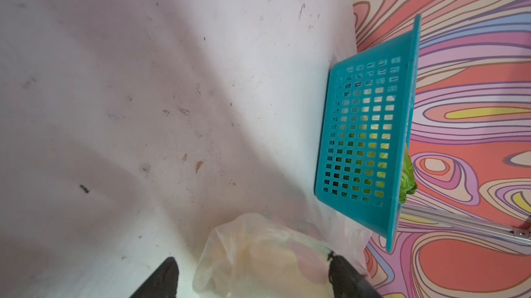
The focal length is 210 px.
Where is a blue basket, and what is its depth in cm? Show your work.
Location: (372, 81)
Edge pixels: (323, 122), (409, 134)
Apparent size = √((409 − 323)² + (134 − 122)²) = 87 px
Actual size ≈ 10.7 cm
Depth = focal length × actual size ÷ apparent size = 210 × 10.7 ÷ 87 = 25.8 cm
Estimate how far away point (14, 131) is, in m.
0.072
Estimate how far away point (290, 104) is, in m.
0.230
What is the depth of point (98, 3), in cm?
8.7
